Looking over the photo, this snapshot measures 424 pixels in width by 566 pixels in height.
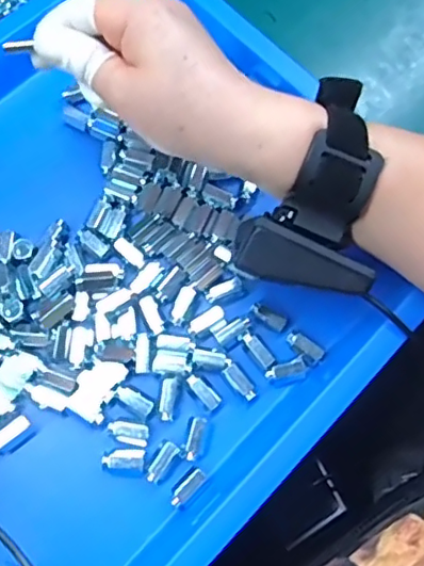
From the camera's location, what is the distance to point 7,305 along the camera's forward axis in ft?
1.143

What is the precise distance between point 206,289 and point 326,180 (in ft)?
0.349

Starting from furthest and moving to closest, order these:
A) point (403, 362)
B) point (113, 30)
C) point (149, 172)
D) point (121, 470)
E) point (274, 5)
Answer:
1. point (403, 362)
2. point (274, 5)
3. point (149, 172)
4. point (121, 470)
5. point (113, 30)

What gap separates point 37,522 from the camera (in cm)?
33.8

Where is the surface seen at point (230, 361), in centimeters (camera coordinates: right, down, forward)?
(1.1, 4.2, 35.3)

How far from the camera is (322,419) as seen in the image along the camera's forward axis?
34.5cm

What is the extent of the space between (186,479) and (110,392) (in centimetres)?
6.0

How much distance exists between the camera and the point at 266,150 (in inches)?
11.27

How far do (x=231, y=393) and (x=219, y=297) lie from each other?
53mm

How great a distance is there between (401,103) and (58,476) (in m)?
0.308

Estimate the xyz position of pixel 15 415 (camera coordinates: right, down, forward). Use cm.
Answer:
(-10.3, 6.8, 34.8)

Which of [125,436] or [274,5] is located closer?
[125,436]

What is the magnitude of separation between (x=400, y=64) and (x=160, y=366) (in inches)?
10.08

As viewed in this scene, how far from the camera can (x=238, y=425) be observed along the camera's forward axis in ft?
1.160

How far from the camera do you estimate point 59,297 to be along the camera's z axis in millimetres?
351

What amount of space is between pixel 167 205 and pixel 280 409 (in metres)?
0.133

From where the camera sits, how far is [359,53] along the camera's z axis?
409 millimetres

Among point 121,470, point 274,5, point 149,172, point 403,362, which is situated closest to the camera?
point 121,470

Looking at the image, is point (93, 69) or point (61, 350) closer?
point (93, 69)

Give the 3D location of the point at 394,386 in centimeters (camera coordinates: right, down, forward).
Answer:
(16.5, 9.2, 57.7)

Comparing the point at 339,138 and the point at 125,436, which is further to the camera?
the point at 125,436

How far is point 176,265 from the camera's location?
363mm

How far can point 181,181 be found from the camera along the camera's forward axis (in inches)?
14.74
